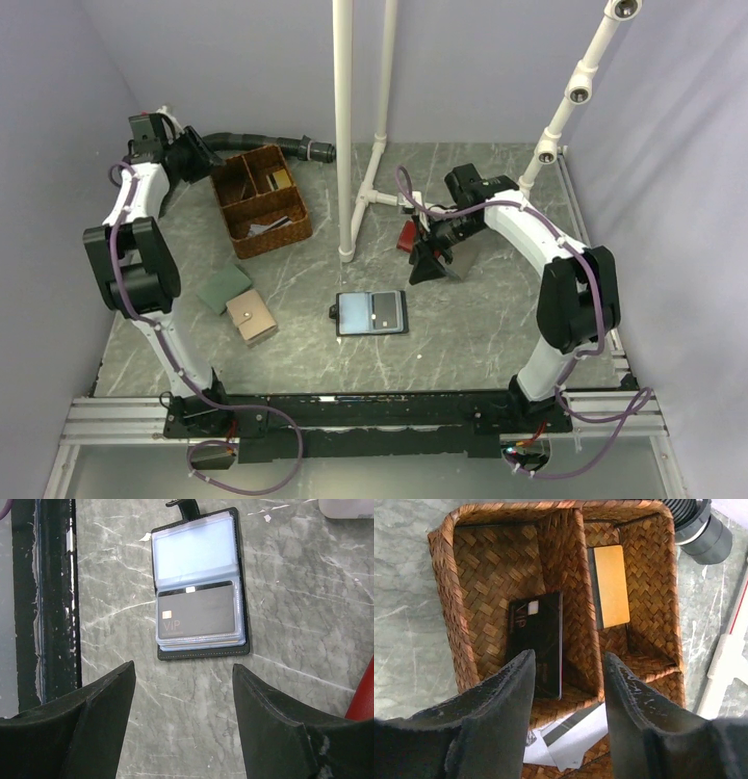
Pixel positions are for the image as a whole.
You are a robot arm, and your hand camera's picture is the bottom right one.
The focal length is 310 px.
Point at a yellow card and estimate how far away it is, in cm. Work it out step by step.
Pixel: (611, 585)
Endpoints: (604, 546), (614, 625)
Apparent size = sqrt((614 - 604)**2 + (625 - 546)**2) = 80 px
Physical size ~ 8.5 cm
Distance = focal length * physical size / apparent size = 310 * 8.5 / 80 = 32.9 cm
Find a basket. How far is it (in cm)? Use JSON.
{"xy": [451, 591], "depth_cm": 19.4}
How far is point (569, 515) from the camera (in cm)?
23.2
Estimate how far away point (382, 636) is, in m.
0.230
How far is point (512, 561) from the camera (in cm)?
27.7
